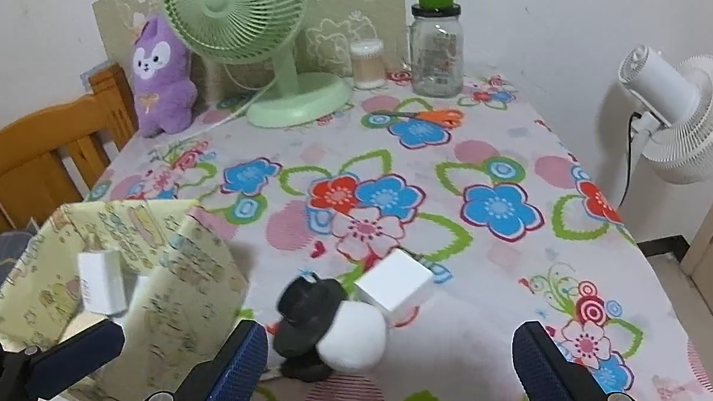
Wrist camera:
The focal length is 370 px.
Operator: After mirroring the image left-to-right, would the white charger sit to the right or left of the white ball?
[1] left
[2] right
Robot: 2
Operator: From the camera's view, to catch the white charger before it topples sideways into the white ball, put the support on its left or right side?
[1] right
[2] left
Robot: 1
